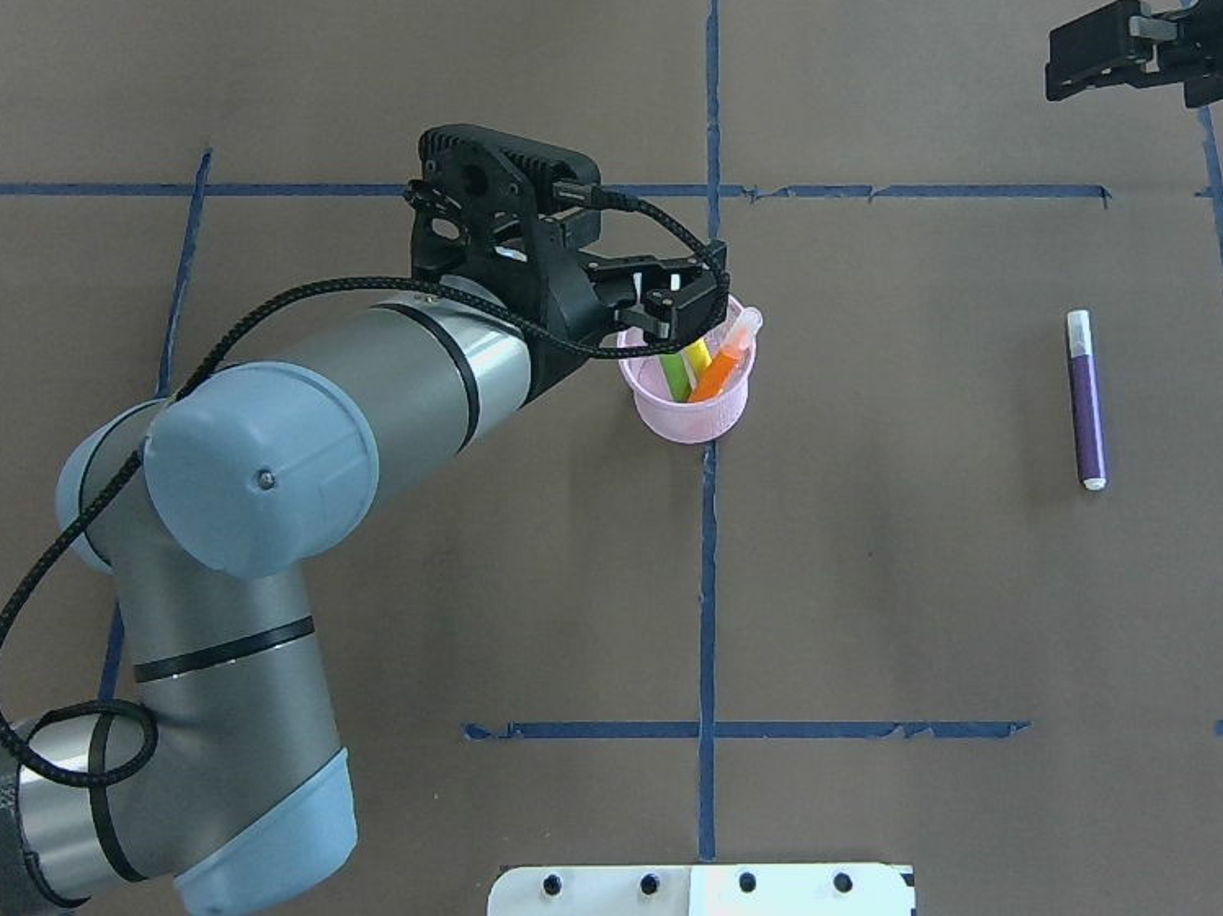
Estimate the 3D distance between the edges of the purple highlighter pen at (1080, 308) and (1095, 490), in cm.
13.6
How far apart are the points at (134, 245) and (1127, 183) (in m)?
0.773
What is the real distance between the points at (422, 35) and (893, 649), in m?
0.611
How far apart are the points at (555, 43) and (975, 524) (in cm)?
51.0
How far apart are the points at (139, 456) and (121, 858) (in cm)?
16.4
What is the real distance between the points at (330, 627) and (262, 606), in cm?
31.1
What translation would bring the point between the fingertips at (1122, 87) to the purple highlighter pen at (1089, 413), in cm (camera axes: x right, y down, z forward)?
3.2, 20.2, 16.5
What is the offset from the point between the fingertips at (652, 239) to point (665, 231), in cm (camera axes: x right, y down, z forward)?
-0.5, -2.2, 19.9
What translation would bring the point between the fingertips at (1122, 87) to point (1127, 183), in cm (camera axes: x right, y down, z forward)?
8.4, 2.6, 23.9
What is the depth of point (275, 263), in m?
0.871
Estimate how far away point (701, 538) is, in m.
0.799
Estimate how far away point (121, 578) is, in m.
0.486
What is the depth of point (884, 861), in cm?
72.0
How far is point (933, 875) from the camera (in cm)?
72.8
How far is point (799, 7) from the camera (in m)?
0.963
